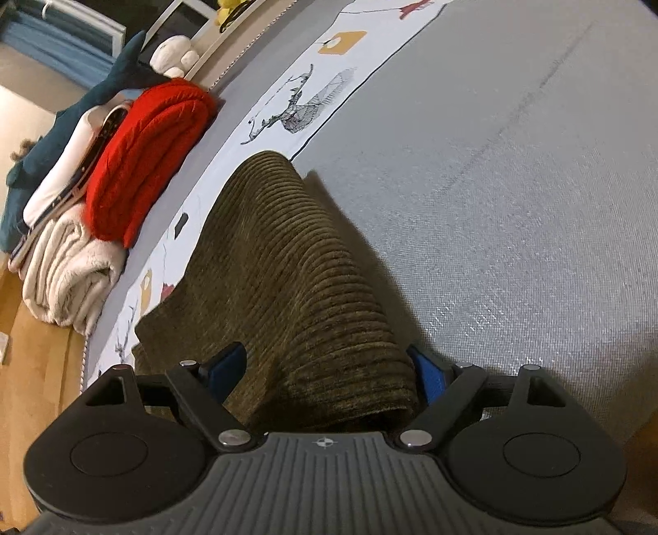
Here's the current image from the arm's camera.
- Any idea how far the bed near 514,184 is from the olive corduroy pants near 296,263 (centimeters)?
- About 14.1 cm.
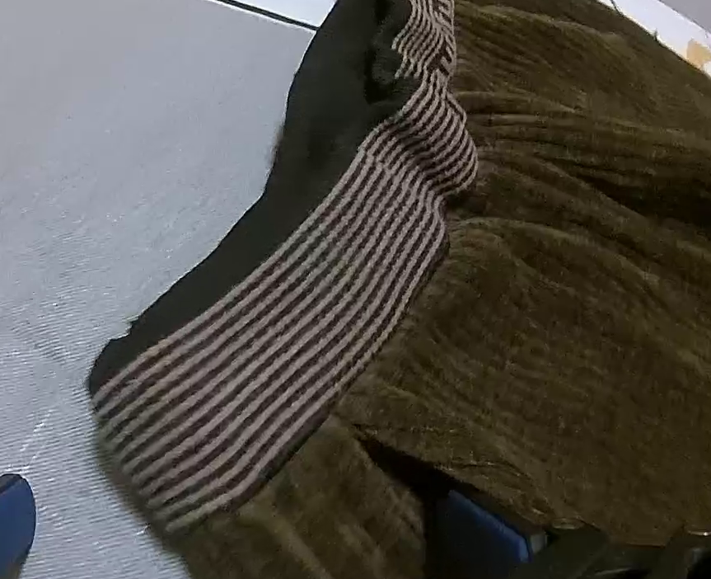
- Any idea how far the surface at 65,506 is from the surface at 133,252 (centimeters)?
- About 8.4 cm.
